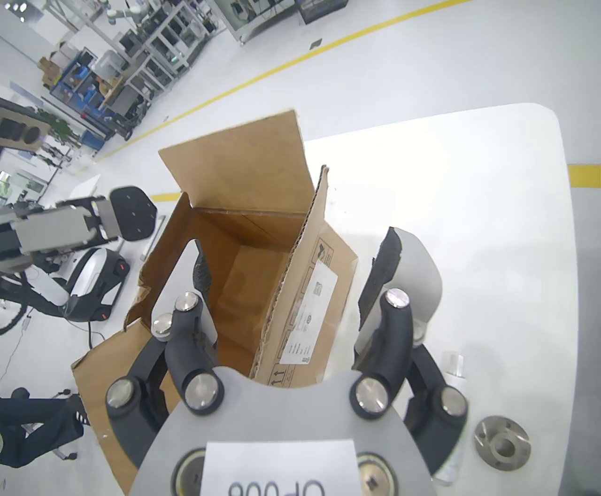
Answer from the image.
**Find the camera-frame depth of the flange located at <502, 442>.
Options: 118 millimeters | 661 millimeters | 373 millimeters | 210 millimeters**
210 millimeters

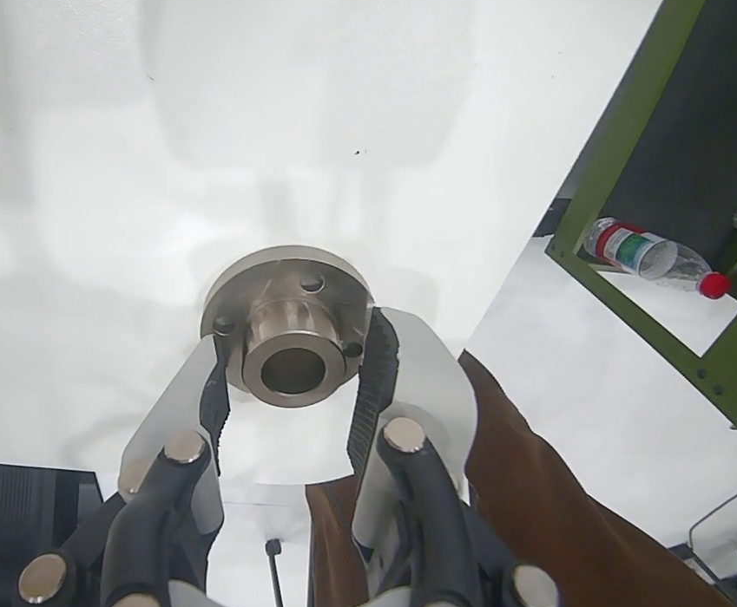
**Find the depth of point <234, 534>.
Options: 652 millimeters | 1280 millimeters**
1280 millimeters

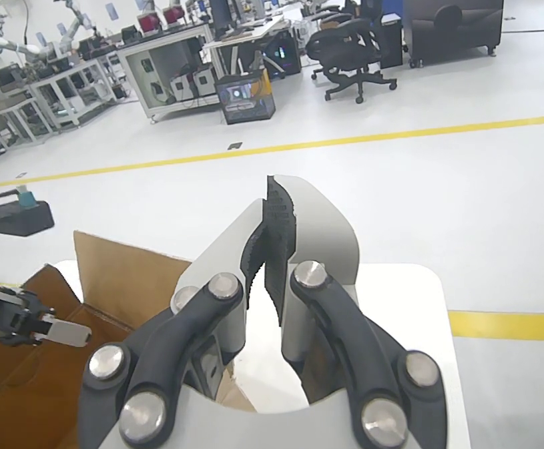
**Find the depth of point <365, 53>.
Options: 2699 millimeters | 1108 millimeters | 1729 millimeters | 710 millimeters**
2699 millimeters

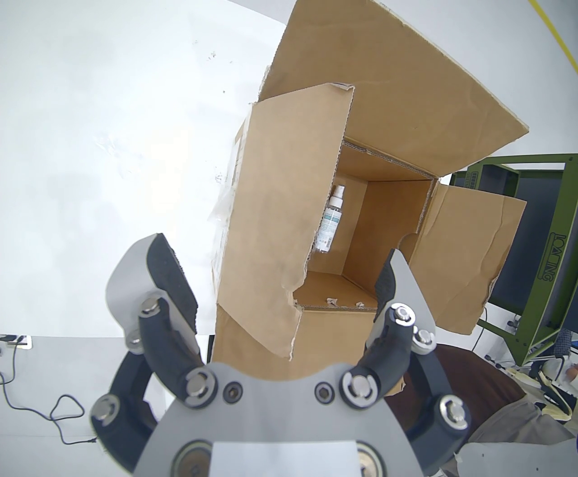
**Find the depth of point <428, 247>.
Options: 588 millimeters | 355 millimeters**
355 millimeters

